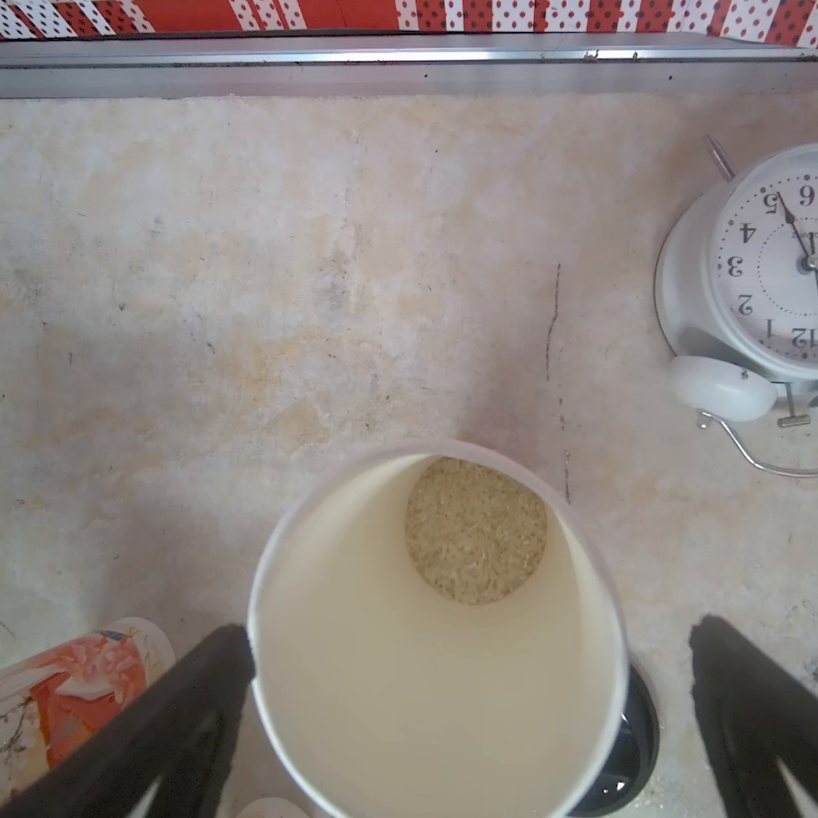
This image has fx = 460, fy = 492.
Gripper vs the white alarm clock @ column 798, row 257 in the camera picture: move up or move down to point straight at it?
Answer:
Up
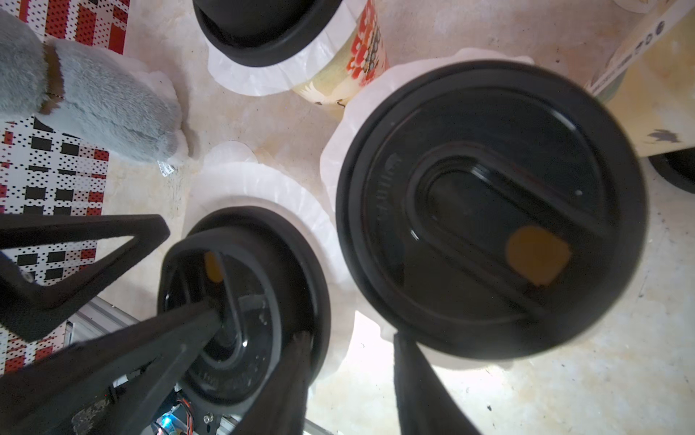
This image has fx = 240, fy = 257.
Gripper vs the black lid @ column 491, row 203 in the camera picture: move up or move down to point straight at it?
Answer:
Up
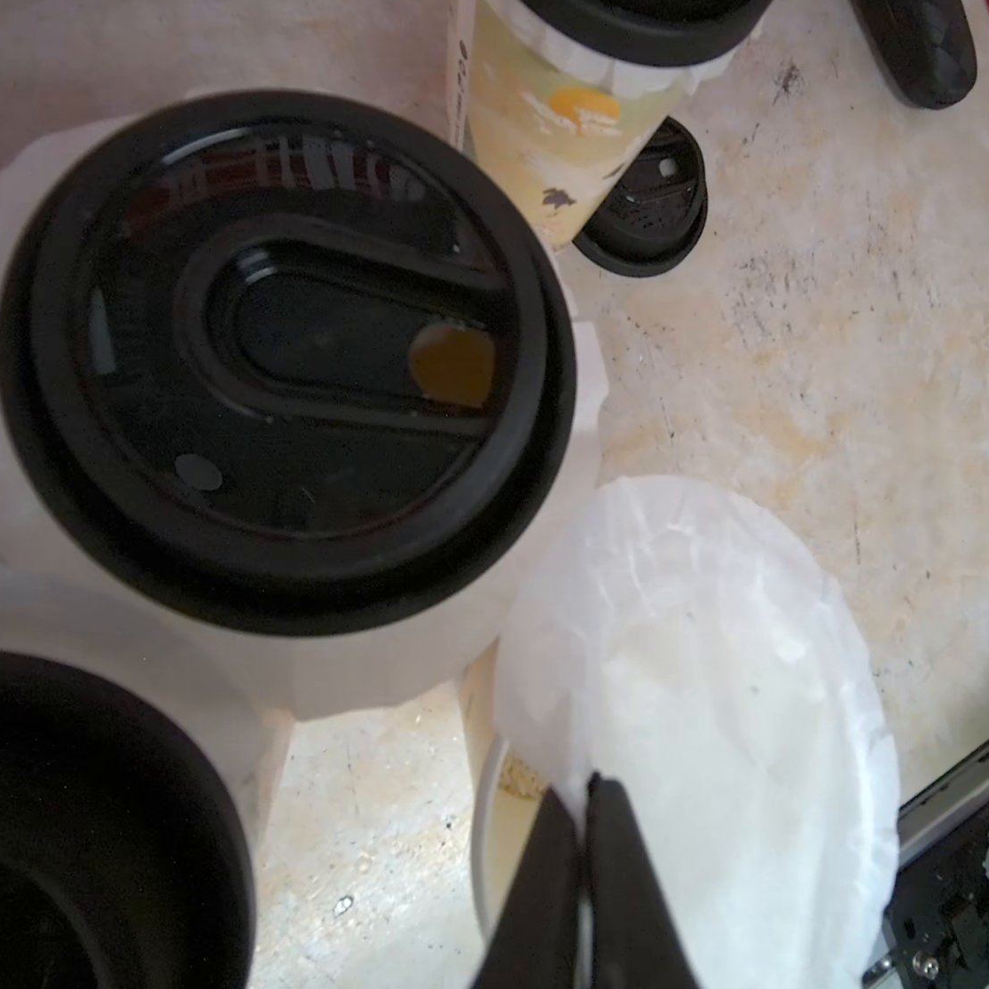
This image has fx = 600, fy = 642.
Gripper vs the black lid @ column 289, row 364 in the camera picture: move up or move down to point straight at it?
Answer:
Up
